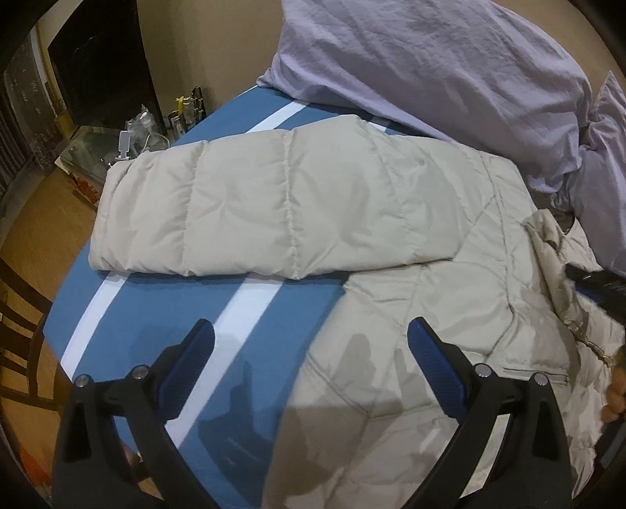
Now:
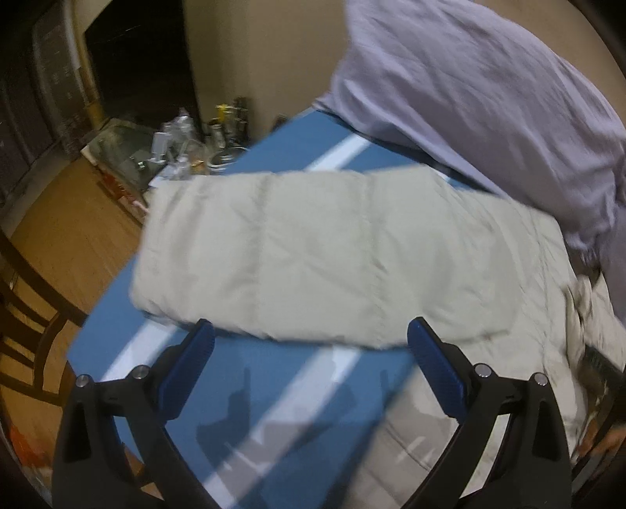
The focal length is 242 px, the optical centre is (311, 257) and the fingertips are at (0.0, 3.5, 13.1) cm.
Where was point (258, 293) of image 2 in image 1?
[184, 237]
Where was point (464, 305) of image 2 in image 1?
[386, 229]
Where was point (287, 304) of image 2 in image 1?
[208, 242]
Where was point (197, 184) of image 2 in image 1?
[142, 159]
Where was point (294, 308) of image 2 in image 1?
[213, 245]
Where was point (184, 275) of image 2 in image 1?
[127, 231]
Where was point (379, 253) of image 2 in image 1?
[294, 190]
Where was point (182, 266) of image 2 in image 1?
[125, 225]
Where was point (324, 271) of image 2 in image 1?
[242, 211]
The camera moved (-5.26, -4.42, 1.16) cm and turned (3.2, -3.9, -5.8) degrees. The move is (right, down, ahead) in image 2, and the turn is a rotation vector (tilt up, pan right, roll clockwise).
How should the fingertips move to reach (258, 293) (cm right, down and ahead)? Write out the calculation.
In image 1: (184, 237)
Lens distortion: too large to triangulate
Depth ~ 18.0 cm
Right of the camera = (x - centre x) * depth / focal length = (258 - 311) * 18.0 / 242 = -3.9 cm
Down from the camera = (y - centre y) * depth / focal length = (293 - 257) * 18.0 / 242 = 2.7 cm
Offset = (right, down, depth) - fingertips = (-3.9, 2.7, 18.0) - (0.0, 3.5, 13.1) = (-3.9, -0.8, 4.9) cm
Is that point where the fingertips would close? no
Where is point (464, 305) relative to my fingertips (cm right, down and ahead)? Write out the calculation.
In image 1: (386, 229)
Lens distortion: too large to triangulate
Depth ~ 16.5 cm
Right of the camera ~ 12.4 cm
Down from the camera ~ 3.9 cm
Offset = (right, down, depth) - fingertips = (12.4, 3.9, 16.5) - (0.0, 3.5, 13.1) = (12.4, 0.4, 3.4) cm
Is that point where the fingertips would close? no
